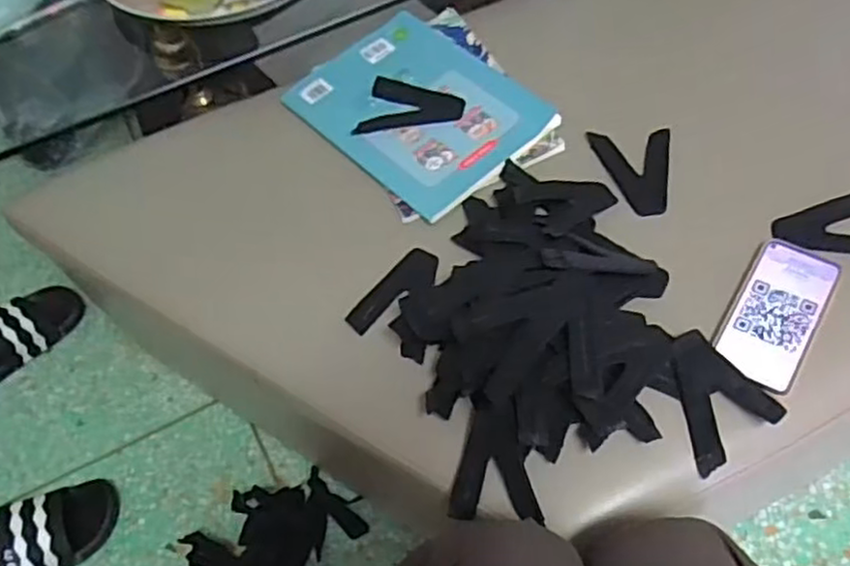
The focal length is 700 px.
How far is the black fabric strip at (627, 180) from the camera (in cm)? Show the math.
Opposite edges: (655, 130), (655, 216)
Physical size across the line of sight ≈ 8.6 cm
Apparent size = 216 - 130 = 86 px
Distance = focal length * physical size / apparent size = 700 * 8.6 / 86 = 70.0 cm
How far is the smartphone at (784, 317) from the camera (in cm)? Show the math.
Opposite edges: (802, 249), (746, 377)
Physical size across the line of sight ≈ 12.4 cm
Apparent size = sqrt((802 - 746)^2 + (377 - 249)^2) = 140 px
Distance = focal length * physical size / apparent size = 700 * 12.4 / 140 = 62.0 cm
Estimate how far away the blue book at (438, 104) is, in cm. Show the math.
Opposite edges: (341, 52), (495, 180)
Physical size across the line of sight ≈ 21.3 cm
Apparent size = sqrt((495 - 341)^2 + (180 - 52)^2) = 200 px
Distance = focal length * physical size / apparent size = 700 * 21.3 / 200 = 74.5 cm
